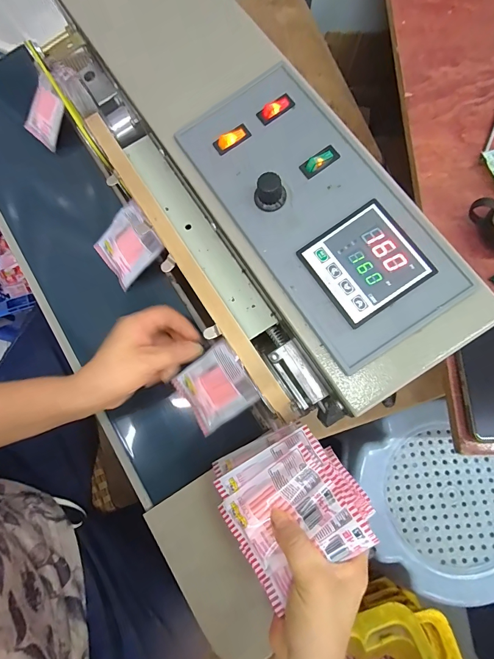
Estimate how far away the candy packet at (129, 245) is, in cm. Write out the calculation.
Edges: (115, 214), (151, 265)
Actual span ≈ 6.8 cm
Span in the image = √((151 - 115)² + (265 - 214)²) = 62 px
Focal length ≈ 350 px
Distance from the camera = focal length · actual span / span in the image = 350 · 6.8 / 62 = 38.4 cm
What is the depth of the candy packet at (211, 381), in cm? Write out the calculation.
Edges: (196, 359), (236, 416)
Actual span ≈ 6.9 cm
Span in the image = √((236 - 196)² + (416 - 359)²) = 70 px
Distance from the camera = focal length · actual span / span in the image = 350 · 6.9 / 70 = 34.5 cm
